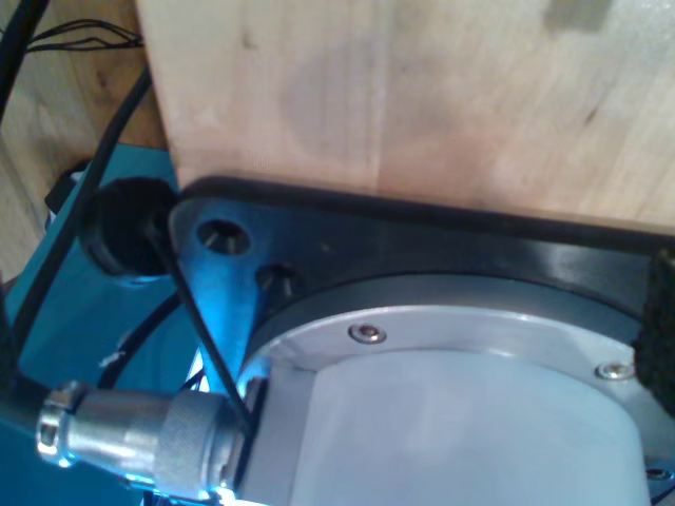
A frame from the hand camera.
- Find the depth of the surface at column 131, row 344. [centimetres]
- 22.1 cm.
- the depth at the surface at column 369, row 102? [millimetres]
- 109 mm.
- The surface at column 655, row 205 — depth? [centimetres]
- 11.6 cm.
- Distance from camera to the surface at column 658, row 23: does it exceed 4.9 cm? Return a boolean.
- True
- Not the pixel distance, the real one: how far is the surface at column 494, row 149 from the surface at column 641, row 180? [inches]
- 1.0 in.
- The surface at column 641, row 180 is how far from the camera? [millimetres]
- 112 mm.
